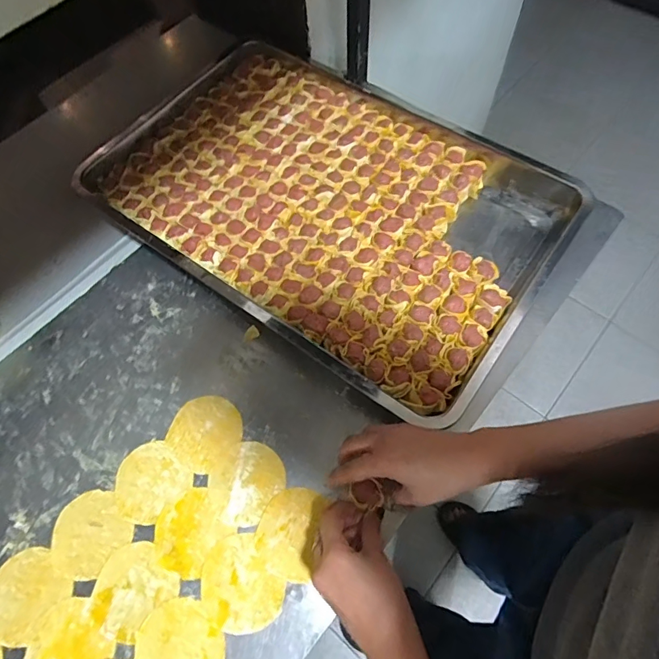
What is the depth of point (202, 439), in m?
0.510
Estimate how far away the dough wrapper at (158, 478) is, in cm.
49.1
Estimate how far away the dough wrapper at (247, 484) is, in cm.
48.6
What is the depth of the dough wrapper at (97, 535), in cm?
47.1
